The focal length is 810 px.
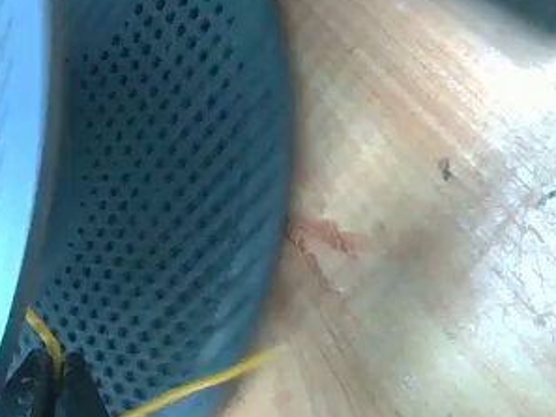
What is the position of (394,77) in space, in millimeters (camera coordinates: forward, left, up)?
(157, -20, 24)

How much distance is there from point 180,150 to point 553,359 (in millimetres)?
84

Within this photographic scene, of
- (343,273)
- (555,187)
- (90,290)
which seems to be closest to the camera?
(555,187)

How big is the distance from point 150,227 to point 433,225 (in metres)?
0.06

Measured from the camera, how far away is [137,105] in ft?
0.61

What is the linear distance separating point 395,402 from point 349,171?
4.4 cm

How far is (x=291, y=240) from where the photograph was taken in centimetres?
17.0

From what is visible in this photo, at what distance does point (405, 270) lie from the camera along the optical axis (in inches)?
6.05

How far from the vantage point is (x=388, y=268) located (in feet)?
0.51

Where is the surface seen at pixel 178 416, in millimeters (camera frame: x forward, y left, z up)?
(179, 22, -47)

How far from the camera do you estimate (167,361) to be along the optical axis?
7.00 inches

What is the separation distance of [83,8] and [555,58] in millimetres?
108

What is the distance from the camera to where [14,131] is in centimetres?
12.4

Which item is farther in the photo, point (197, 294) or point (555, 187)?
point (197, 294)

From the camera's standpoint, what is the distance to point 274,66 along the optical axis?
17.1cm

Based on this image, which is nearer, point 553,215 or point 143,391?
point 553,215

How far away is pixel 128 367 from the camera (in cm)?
18.1
